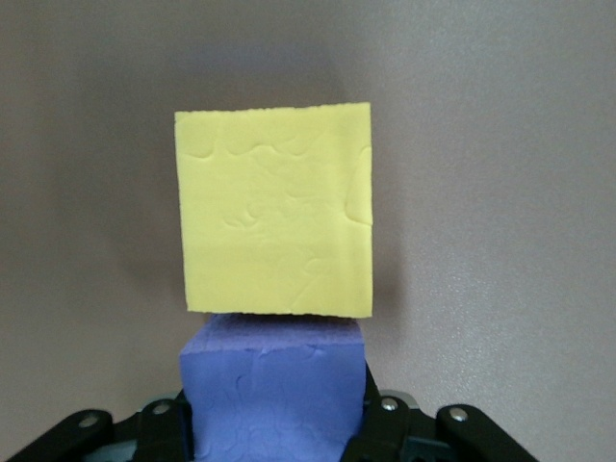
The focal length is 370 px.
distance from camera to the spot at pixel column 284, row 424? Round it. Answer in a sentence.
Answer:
The range from the camera to the spot at pixel column 284, row 424 is 11 cm.
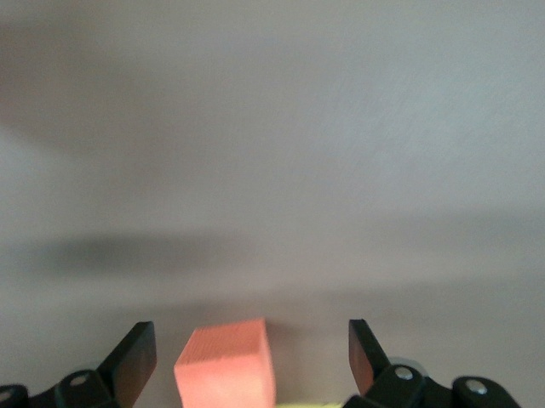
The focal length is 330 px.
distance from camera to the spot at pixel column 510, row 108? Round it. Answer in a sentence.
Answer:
The range from the camera to the spot at pixel column 510, row 108 is 27 cm.
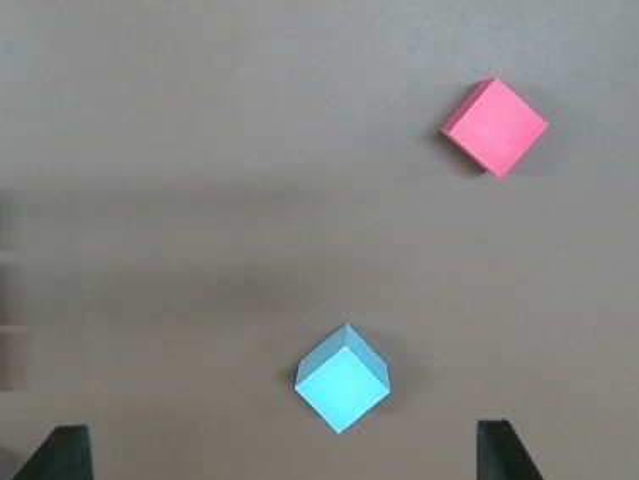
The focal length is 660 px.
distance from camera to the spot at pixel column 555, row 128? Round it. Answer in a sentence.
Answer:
The range from the camera to the spot at pixel column 555, row 128 is 59 cm.
